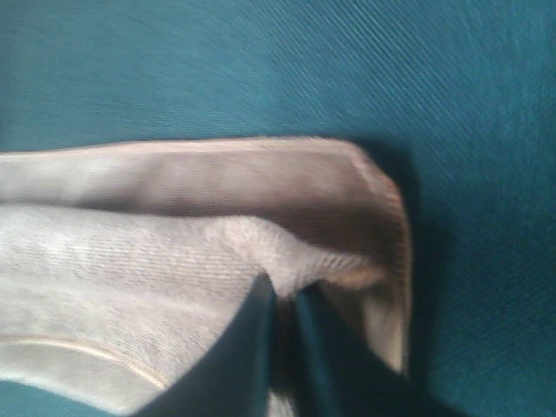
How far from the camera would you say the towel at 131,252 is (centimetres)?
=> Roughly 19 centimetres.
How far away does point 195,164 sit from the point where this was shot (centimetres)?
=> About 19 centimetres.
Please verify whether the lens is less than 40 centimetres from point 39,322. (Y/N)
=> Y
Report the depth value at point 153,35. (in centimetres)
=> Roughly 20 centimetres from the viewpoint.
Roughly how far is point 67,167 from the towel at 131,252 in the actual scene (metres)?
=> ~0.07 metres
